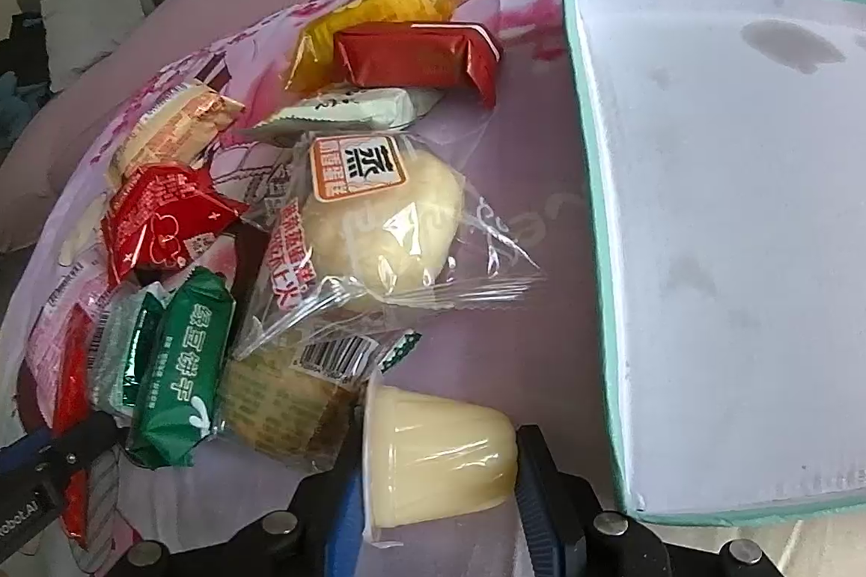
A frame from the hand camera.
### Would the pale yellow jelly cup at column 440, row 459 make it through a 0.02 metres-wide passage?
no

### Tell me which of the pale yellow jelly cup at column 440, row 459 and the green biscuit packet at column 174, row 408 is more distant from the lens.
the green biscuit packet

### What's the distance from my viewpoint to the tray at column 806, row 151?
roughly 12.4 centimetres

